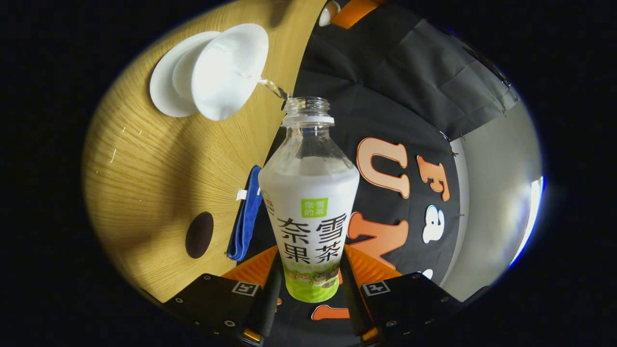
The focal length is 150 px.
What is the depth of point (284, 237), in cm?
8.1
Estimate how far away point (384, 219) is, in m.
0.450
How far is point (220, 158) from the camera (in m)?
0.218
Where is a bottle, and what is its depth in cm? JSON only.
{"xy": [309, 176], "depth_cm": 6.4}
